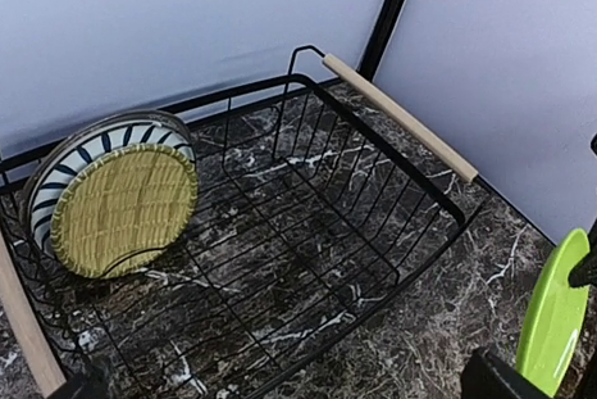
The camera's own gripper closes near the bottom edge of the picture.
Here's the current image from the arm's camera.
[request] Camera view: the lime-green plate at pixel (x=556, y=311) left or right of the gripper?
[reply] right
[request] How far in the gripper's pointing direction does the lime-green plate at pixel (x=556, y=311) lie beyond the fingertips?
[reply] ~153 millimetres
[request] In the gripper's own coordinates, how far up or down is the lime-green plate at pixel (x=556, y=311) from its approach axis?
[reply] down by 151 millimetres
